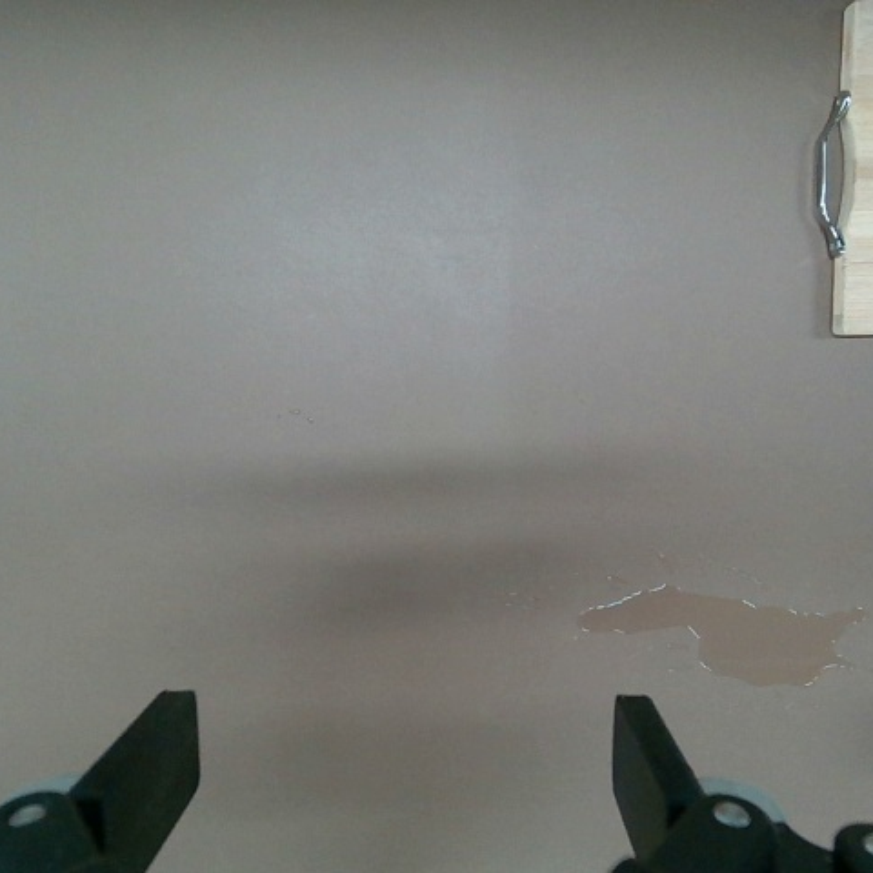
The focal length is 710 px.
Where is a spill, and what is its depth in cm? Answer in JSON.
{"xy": [752, 644], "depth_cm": 57.9}
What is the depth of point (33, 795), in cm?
10.8
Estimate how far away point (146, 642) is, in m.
0.561
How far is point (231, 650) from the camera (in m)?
0.564
